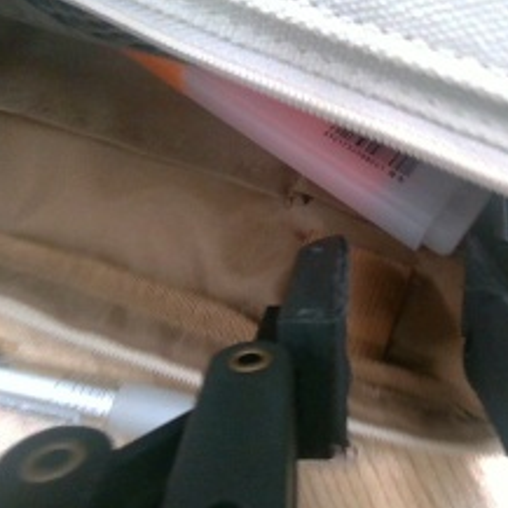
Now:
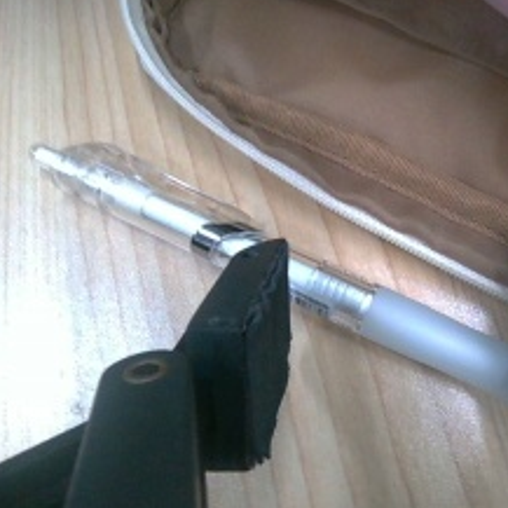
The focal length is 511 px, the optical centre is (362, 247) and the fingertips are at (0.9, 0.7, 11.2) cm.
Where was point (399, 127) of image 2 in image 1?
[130, 245]
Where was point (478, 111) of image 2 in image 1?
[206, 217]
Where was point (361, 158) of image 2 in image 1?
[94, 282]
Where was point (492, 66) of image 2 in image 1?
[216, 172]
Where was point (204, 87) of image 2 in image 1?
out of view
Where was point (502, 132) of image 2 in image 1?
[229, 235]
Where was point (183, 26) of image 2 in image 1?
out of view
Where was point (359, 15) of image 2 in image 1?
[86, 139]
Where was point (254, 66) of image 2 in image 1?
out of view
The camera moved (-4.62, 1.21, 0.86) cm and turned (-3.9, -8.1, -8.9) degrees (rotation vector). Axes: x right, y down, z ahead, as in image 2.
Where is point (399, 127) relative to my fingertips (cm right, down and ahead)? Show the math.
Match in image 1: (130, 245)
Lens distortion: small
With the camera's turn undone = (130, 245) rotated by (3.9, 8.1, 8.9) degrees = (217, 182)
Parallax in x = 217 - 399 = -182 px
Pixels from centre = 217 - 362 = -145 px
Depth = (focal length · move right - pixels from centre · move ahead) / parallax = (511 · (-4.62) - (-145) · 0.86) / (-182) = (-2360.82 - (-124.7)) / (-182) = -2236.12 / (-182) = 12.3 cm
Right of the camera = (x - centre x) · depth / focal length = (399 - 362) · 12.3 / 511 = 0.9 cm
Down from the camera = (y - centre y) · depth / focal length = (127 - 247) · 12.3 / 511 = -2.9 cm
From the fingertips = (right, down, depth) - fingertips = (0.9, -2.9, 12.3) - (0.9, 0.7, 11.2) = (0.0, -3.6, 1.1) cm
Between the fingers? no
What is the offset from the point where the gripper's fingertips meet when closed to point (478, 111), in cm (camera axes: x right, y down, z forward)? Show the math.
Match in image 1: (206, 217)
Lens distortion: small
With the camera's turn undone = (206, 217) rotated by (3.9, 8.1, 8.9) degrees = (290, 166)
Parallax in x = 290 - 478 = -188 px
Pixels from centre = 290 - 362 = -72 px
Depth = (focal length · move right - pixels from centre · move ahead) / parallax = (511 · (-4.62) - (-72) · 0.86) / (-188) = (-2360.82 - (-61.92)) / (-188) = -2298.9 / (-188) = 12.2 cm
Right of the camera = (x - centre x) · depth / focal length = (478 - 362) · 12.2 / 511 = 2.8 cm
Down from the camera = (y - centre y) · depth / focal length = (111 - 247) · 12.2 / 511 = -3.2 cm
From the fingertips = (right, down, depth) - fingertips = (2.8, -3.2, 12.2) - (0.9, 0.7, 11.2) = (1.9, -3.9, 1.0) cm
Between the fingers? no
